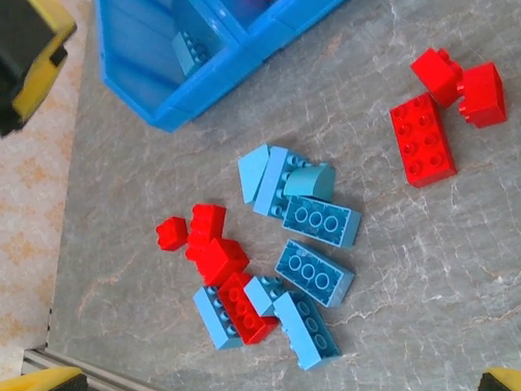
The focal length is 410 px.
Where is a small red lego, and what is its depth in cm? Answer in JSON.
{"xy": [481, 107], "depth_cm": 26.6}
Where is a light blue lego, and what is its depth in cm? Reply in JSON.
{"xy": [322, 278], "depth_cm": 33.9}
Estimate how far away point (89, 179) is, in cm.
66.3
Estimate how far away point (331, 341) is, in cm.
34.1
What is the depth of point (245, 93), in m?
0.455
